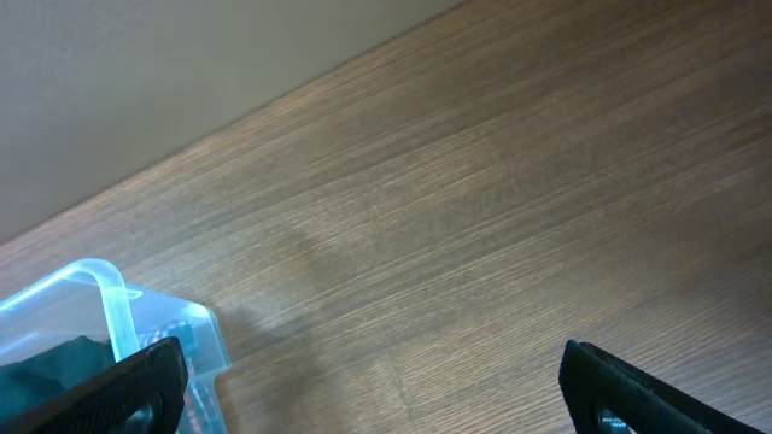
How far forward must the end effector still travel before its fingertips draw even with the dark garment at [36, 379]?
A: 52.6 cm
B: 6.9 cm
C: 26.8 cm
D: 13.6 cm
D

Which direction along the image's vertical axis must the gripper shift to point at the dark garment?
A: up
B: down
B

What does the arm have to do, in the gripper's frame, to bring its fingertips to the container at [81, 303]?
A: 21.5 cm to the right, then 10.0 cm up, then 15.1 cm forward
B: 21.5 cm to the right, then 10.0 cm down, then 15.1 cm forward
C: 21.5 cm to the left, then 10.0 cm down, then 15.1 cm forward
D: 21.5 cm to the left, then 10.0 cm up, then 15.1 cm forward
C

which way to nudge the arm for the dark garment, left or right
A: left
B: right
A

